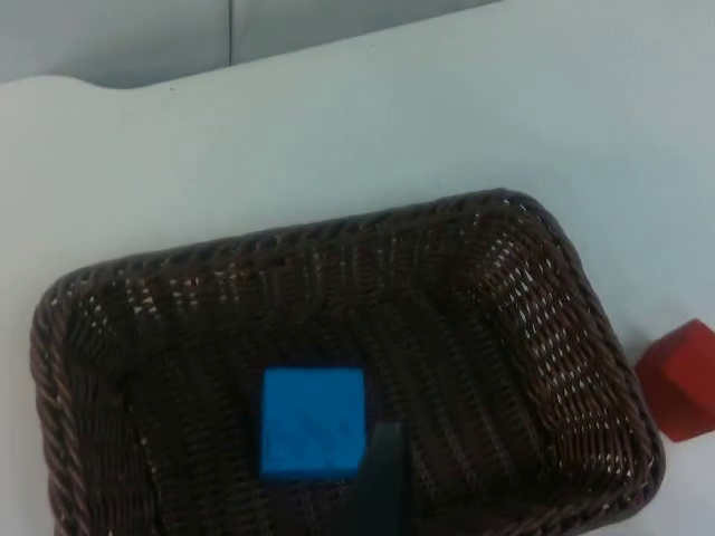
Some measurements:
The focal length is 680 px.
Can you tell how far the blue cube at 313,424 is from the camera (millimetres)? 330 millimetres.
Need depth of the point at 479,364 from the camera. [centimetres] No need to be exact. 42 centimetres.
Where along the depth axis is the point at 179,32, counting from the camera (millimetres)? 489 millimetres.
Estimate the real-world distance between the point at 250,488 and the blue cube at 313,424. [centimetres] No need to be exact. 6 centimetres.
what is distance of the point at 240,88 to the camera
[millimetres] 488 millimetres.
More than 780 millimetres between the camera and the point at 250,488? No.
